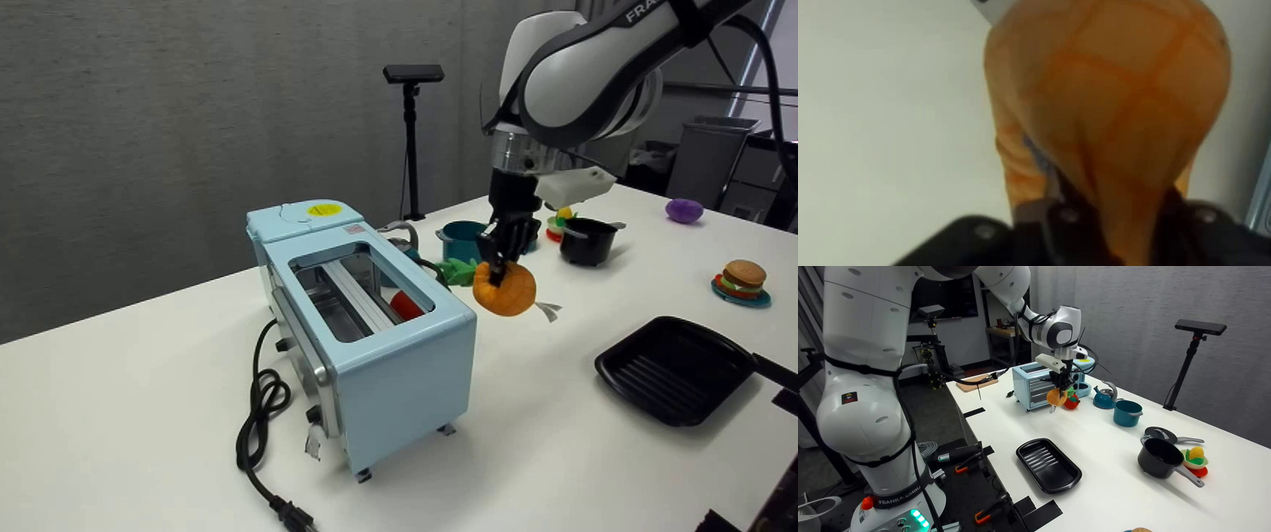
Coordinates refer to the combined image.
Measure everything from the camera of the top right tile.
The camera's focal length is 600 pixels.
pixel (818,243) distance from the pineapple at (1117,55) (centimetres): 24.1
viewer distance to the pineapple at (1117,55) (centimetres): 13.7
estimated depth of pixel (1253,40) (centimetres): 32.4
